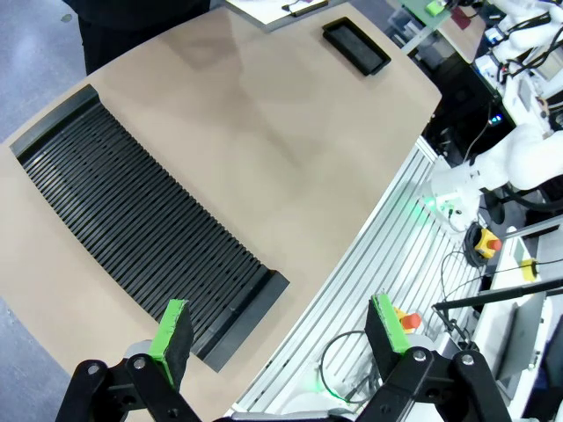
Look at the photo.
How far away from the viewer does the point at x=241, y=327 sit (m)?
0.442 m
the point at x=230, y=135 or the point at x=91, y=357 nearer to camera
the point at x=91, y=357
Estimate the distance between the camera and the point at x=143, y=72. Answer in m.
0.542 m
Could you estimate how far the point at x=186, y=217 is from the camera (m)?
0.484 m
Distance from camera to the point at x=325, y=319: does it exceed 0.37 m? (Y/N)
Y
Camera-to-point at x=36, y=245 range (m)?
0.386 m
